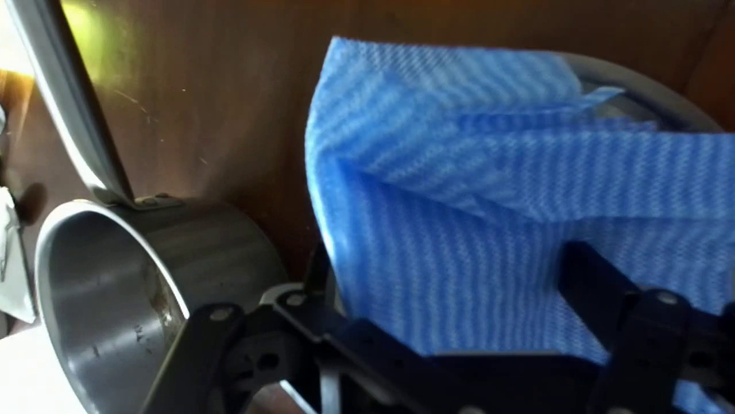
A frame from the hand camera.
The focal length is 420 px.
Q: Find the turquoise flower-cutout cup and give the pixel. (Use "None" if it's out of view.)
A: None
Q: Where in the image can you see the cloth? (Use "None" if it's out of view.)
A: (437, 195)
